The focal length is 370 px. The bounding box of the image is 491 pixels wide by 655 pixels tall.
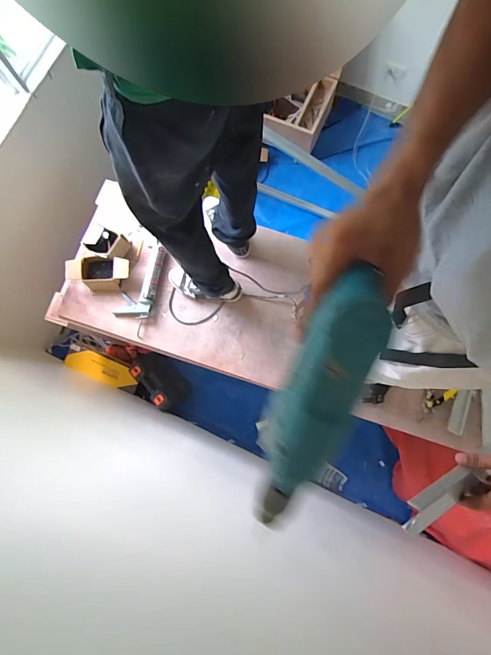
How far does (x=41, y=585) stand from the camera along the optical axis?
0.86 m

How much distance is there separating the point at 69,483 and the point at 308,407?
108.7cm

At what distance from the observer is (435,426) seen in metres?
1.35

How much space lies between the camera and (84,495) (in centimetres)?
108.9

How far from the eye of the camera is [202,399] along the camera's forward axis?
2.05 m

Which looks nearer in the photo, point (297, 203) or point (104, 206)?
point (104, 206)

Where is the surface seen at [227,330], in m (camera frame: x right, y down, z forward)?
(-0.070, 0.008, 1.456)

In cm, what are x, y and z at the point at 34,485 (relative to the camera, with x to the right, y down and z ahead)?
(-58.5, 43.8, 105.8)

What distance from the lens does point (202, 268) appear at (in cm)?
125.4

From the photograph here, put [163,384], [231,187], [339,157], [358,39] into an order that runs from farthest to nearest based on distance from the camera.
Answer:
[339,157] > [163,384] > [231,187] > [358,39]

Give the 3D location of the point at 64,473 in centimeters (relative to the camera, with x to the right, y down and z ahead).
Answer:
(-53.0, 42.7, 111.4)

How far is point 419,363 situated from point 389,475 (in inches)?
66.97

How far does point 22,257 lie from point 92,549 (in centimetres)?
194.2

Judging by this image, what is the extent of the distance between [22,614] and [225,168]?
44.97 inches

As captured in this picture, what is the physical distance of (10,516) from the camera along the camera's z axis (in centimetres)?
97.6

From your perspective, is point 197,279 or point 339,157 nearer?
point 197,279

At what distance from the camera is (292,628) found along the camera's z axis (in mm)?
788

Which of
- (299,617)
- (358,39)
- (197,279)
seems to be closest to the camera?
(358,39)

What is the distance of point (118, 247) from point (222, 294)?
480mm

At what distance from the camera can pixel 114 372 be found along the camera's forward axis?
6.834 feet

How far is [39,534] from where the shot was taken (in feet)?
3.14

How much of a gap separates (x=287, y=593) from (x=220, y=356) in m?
0.79
